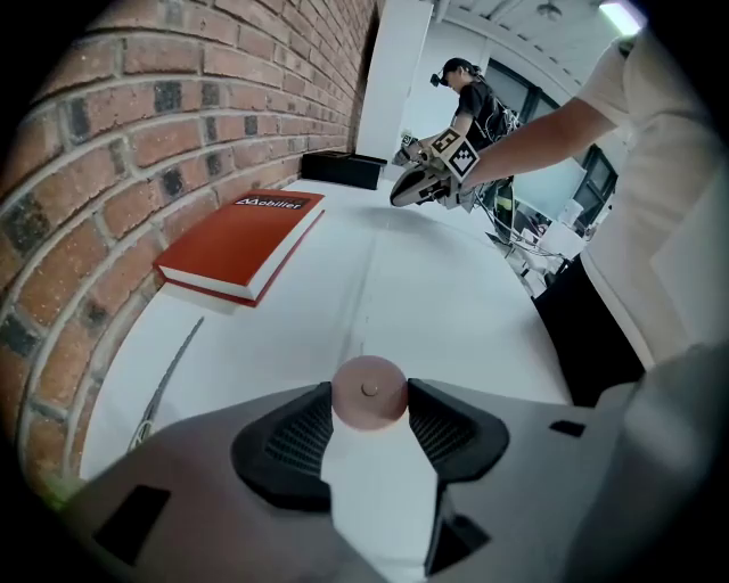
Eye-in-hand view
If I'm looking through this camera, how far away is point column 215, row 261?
15.4 centimeters
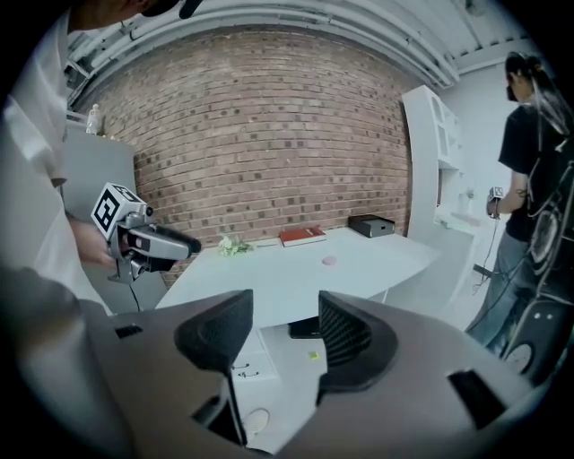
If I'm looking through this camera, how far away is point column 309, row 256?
61.1 centimeters
